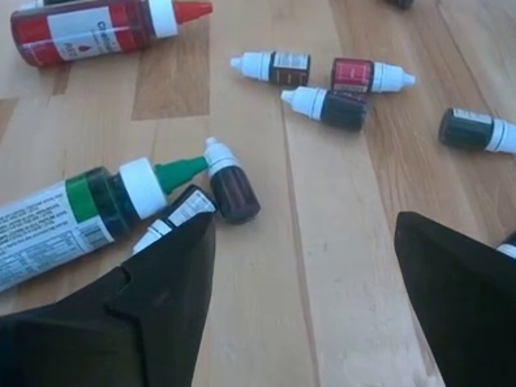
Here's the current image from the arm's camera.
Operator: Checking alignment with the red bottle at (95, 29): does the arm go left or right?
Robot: left
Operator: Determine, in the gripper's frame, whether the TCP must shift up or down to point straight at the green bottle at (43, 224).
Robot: down
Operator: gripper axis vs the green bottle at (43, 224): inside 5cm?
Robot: no
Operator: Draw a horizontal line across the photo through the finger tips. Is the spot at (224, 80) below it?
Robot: no
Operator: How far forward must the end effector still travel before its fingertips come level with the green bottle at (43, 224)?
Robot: 0.060m
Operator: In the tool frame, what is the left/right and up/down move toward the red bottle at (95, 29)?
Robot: 0.115m to the left; 0.037m up
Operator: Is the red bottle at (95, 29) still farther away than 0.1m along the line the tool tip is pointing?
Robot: yes
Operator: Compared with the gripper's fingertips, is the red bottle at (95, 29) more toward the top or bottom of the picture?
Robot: top
